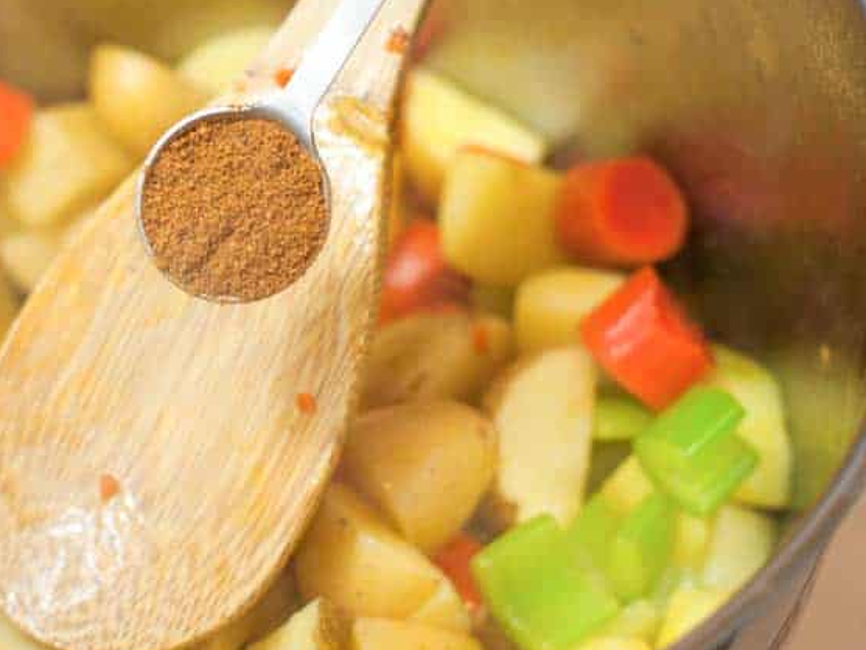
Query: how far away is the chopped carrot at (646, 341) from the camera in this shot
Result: 47.2 cm.
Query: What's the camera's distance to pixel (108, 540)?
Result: 43.8 cm.
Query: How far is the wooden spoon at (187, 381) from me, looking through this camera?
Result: 44.1 cm.
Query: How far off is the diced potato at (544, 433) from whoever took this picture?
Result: 47.0 cm.
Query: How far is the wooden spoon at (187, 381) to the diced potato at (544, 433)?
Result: 6.9 cm.
